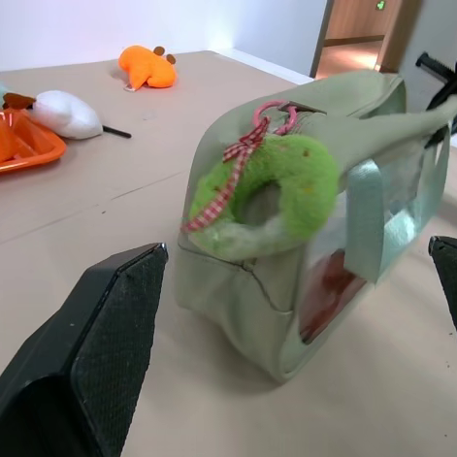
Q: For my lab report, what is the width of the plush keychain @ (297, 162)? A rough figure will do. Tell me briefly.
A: The breadth of the plush keychain @ (297, 162) is about 7 centimetres.
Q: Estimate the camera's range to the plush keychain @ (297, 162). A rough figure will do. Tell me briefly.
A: Along the camera's viewing axis, the plush keychain @ (297, 162) is 17 centimetres out.
